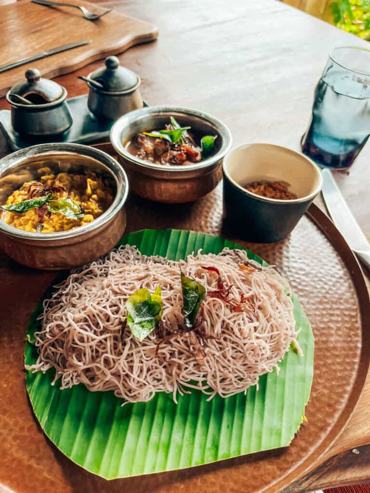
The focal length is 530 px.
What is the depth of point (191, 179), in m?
0.501
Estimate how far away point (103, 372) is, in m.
0.424
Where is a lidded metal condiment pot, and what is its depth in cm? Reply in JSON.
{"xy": [39, 106], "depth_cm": 55.0}
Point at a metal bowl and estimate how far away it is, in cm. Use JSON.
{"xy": [169, 174], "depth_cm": 49.2}
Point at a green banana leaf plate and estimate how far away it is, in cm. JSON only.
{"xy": [165, 419], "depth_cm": 40.4}
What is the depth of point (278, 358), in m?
0.437
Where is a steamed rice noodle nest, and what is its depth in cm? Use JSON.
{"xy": [172, 345], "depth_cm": 43.8}
